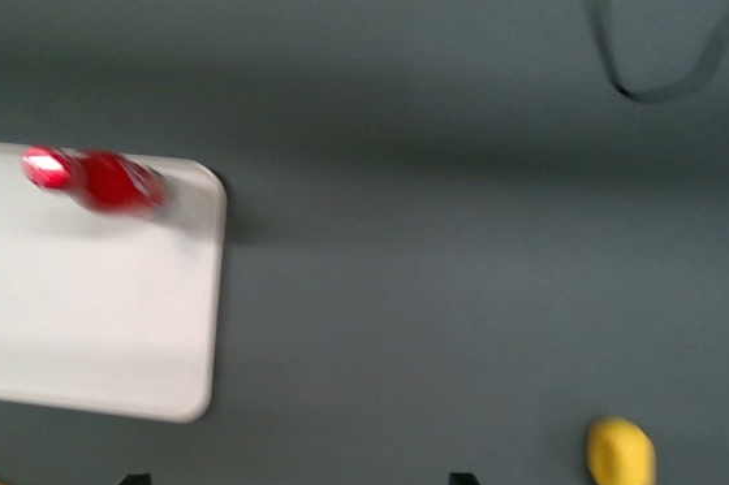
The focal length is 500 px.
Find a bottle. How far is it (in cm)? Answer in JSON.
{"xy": [99, 181], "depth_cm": 36.6}
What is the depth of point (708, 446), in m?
0.52
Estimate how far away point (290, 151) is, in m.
0.50
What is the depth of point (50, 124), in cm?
50.6
